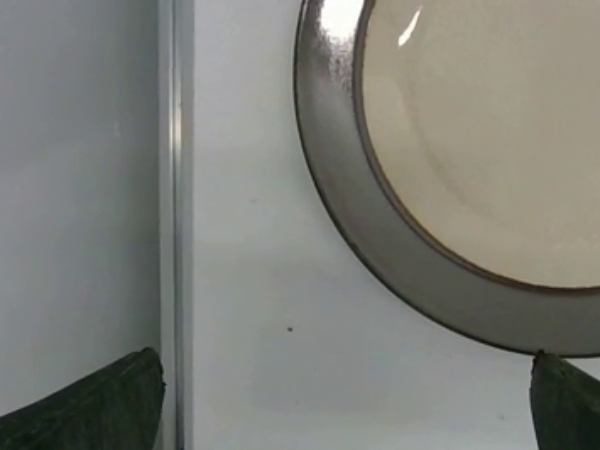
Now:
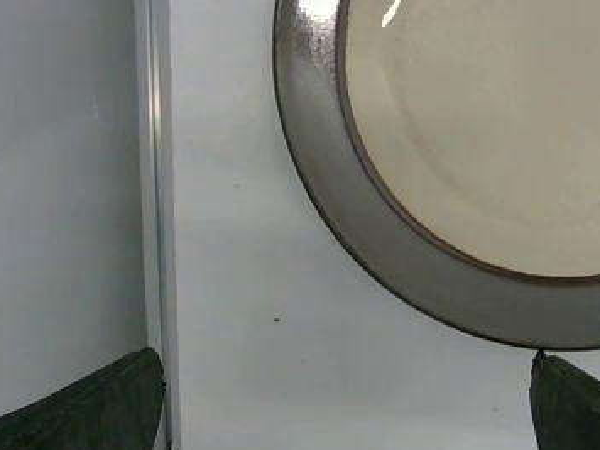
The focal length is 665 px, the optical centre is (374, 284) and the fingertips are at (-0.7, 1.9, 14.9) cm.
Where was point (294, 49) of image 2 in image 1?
[314, 70]
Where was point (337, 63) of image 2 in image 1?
[354, 83]
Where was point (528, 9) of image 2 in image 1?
[536, 34]
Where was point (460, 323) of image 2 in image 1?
[469, 331]
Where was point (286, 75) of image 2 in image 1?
[306, 93]
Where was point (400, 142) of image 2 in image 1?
[414, 158]
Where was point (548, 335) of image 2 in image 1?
[553, 343]
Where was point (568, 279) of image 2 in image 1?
[573, 290]
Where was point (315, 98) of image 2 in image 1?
[333, 115]
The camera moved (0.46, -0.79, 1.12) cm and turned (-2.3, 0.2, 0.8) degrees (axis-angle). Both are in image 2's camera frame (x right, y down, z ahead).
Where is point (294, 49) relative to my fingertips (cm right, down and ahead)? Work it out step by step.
Same point in image 1: (314, 70)
Lens distortion: small
Corrected for the turn = (314, 70) rotated by (2.3, -0.2, -0.8) degrees = (308, 41)
Parallax in x = 308 - 294 = 14 px
Pixels from centre = 308 - 374 = -66 px
Depth = (focal length * move right - pixels from centre * move ahead) / parallax = (665 * 0.46 - (-66) * 1.12) / 14 = (305.9 - (-73.92)) / 14 = 379.82 / 14 = 27.1 cm
Right of the camera = (x - centre x) * depth / focal length = (294 - 374) * 27.1 / 665 = -3.3 cm
Down from the camera = (y - centre y) * depth / focal length = (49 - 284) * 27.1 / 665 = -9.6 cm
Offset = (right, down, depth) - fingertips = (-3.3, -9.6, 27.1) - (-0.7, 1.9, 14.9) = (-2.6, -11.5, 12.2) cm
If I closed now, would that point be between the fingertips? no
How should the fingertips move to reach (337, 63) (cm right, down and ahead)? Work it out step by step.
Same point in image 1: (354, 83)
Lens distortion: small, but the point shifts too little to triangulate reliably
Depth ≈ 27.3 cm
Right of the camera = (x - centre x) * depth / focal length = (337 - 374) * 27.3 / 665 = -1.5 cm
Down from the camera = (y - centre y) * depth / focal length = (63 - 284) * 27.3 / 665 = -9.1 cm
Offset = (right, down, depth) - fingertips = (-1.5, -9.1, 27.3) - (-0.7, 1.9, 14.9) = (-0.8, -11.0, 12.4) cm
If I closed now, would that point be between the fingertips? no
